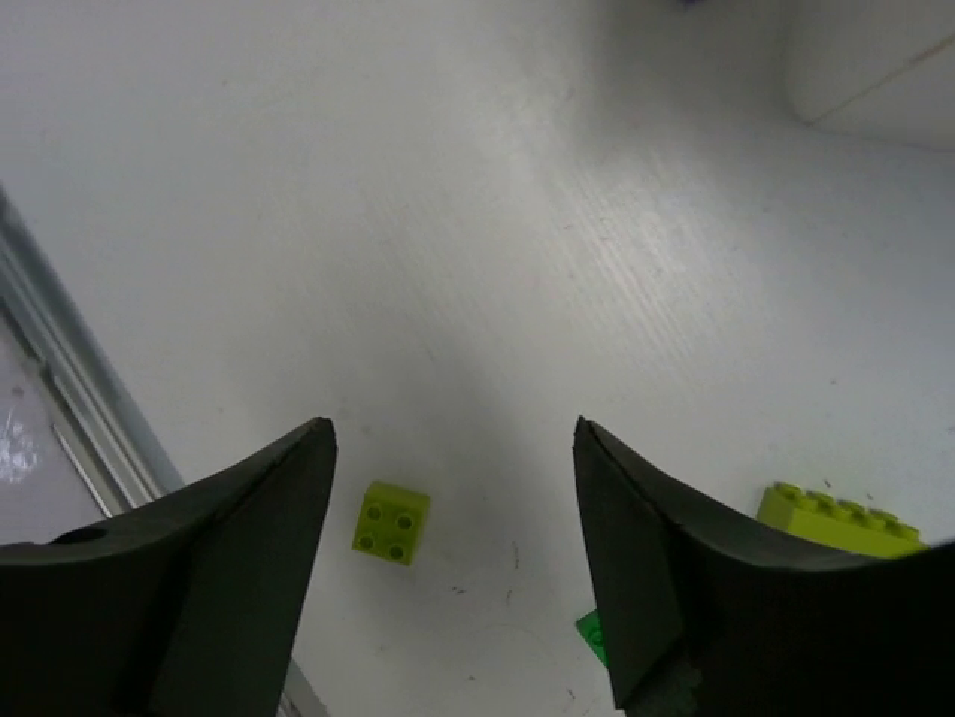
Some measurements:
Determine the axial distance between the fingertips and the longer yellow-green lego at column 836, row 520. 0.031 metres
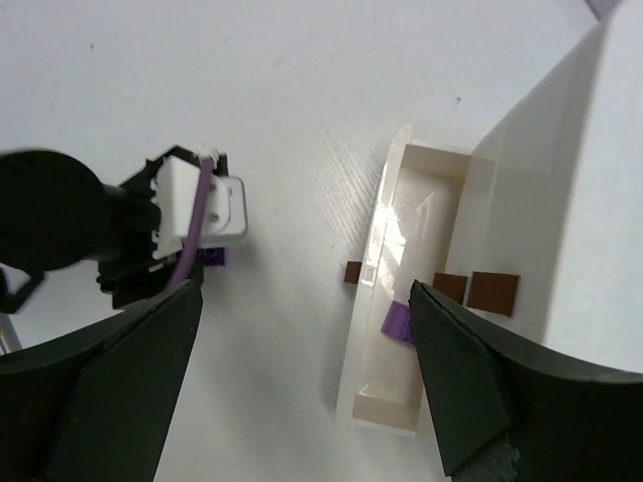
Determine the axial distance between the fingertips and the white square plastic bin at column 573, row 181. 0.036 metres
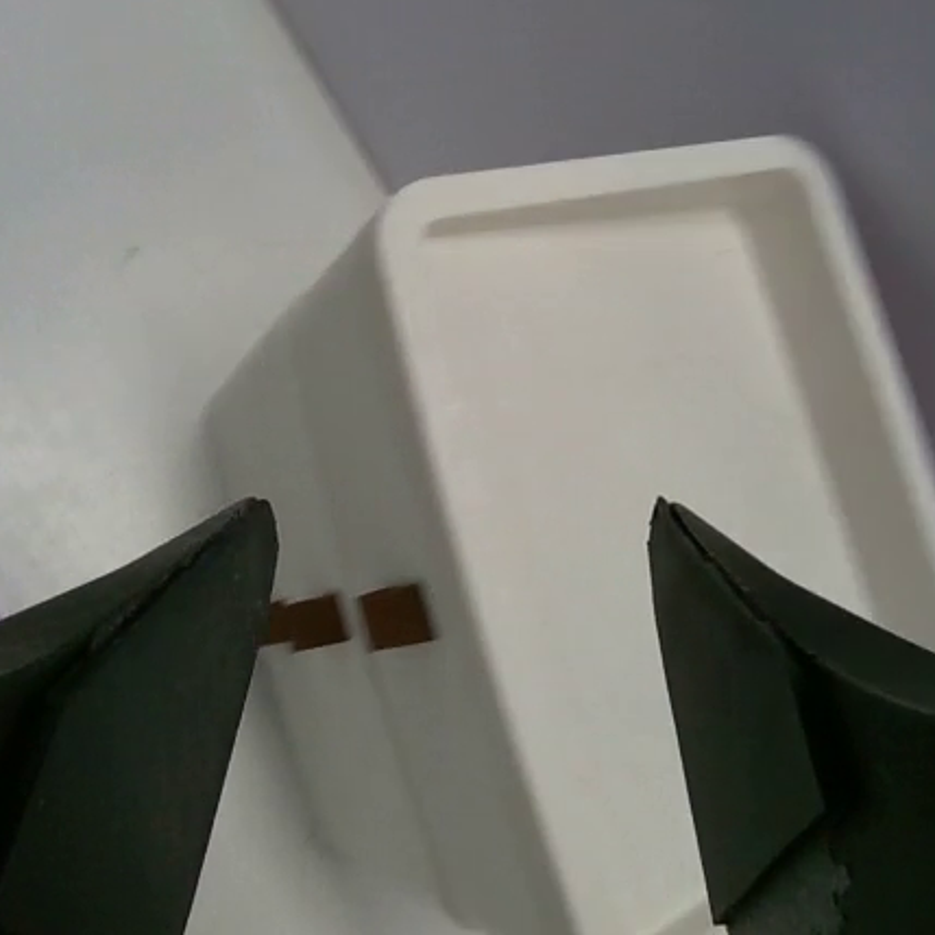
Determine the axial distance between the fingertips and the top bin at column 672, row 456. 0.112 metres
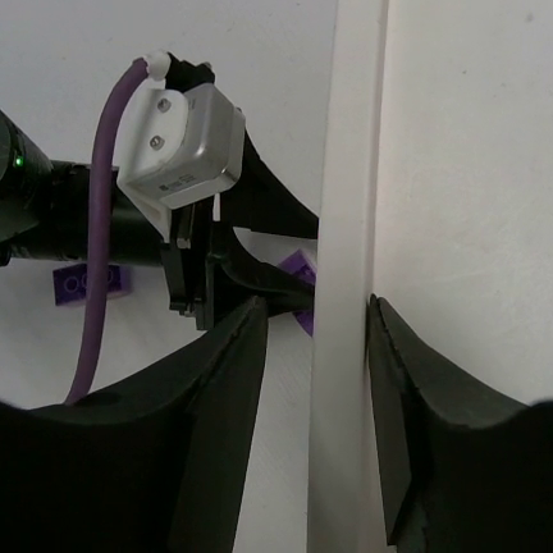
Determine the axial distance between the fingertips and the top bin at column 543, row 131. 0.039 metres
